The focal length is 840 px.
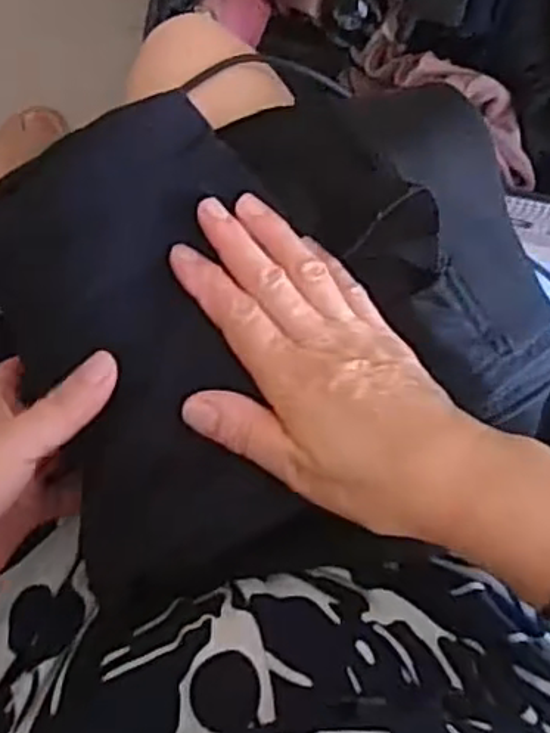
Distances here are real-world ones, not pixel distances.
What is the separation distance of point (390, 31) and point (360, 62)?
0.059 metres

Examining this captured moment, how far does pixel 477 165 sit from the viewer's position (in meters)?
0.420

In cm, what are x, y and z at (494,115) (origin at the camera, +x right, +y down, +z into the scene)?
(22.0, -25.3, 82.9)

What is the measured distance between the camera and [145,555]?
0.374 meters

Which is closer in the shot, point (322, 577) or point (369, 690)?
point (369, 690)

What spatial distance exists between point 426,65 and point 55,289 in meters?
0.583

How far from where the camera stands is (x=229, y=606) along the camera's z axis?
0.383 metres

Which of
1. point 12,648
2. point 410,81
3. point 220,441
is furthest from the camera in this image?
point 410,81

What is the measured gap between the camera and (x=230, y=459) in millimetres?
384

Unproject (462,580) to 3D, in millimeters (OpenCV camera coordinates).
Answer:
(82, 92, 399)

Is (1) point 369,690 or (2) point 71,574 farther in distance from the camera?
(2) point 71,574

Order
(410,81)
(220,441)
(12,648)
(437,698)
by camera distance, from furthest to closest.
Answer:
1. (410,81)
2. (12,648)
3. (220,441)
4. (437,698)

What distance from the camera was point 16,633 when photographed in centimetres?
41.6

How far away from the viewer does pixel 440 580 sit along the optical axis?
1.316ft

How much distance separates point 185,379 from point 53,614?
0.133 m

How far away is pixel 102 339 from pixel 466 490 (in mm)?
167

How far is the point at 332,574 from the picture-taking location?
397mm

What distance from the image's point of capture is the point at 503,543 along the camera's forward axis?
0.338 metres

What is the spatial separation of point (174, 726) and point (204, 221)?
209 millimetres

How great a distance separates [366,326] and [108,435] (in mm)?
127

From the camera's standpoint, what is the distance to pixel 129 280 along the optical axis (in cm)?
38.7

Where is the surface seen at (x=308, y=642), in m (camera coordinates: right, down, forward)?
(0.012, 0.107, 0.356)
